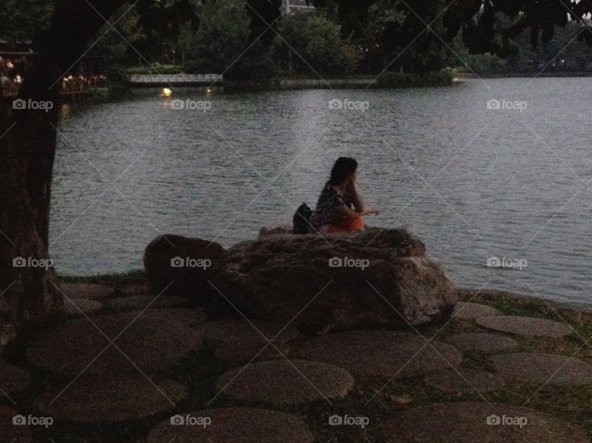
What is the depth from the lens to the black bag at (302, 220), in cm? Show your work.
Edge pixels: (303, 202), (301, 234)
True size parallel to the image plane ≈ 32.6 cm
Size in the image = √((303 − 301)² + (234 − 202)²) = 32 px
Focal length ≈ 840 px
Depth = focal length × true size ÷ size in the image = 840 × 32.6 ÷ 32 = 855.8 cm
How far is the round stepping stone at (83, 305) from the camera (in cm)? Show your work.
Edge pixels: (64, 303), (101, 309)
True size parallel to the image plane ≈ 33.0 cm
Size in the image = √((101 − 64)² + (309 − 303)²) = 37 px
Depth = focal length × true size ÷ size in the image = 840 × 33.0 ÷ 37 = 749.2 cm
